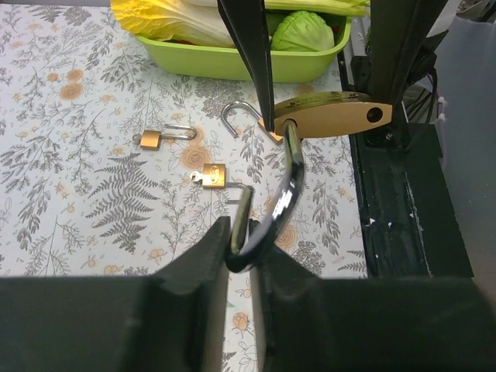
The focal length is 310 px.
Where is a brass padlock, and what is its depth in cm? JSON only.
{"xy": [324, 114], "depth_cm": 14.9}
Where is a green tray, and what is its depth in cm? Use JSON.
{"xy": [178, 58], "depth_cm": 48.4}
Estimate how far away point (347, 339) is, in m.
0.030
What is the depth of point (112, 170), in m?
0.447
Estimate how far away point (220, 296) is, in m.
0.096
